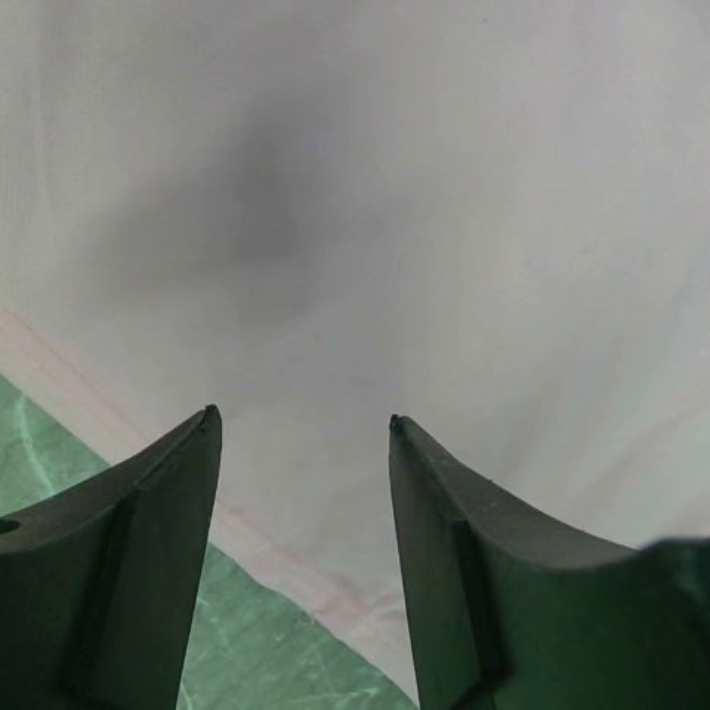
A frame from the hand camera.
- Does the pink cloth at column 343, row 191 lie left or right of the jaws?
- Hmm, right.
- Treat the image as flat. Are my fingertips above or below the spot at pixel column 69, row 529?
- The fingertips appear above the spot at pixel column 69, row 529 in the image.
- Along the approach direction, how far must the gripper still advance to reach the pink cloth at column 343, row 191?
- 3.6 inches along the approach axis.
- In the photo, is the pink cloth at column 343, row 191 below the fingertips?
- No.
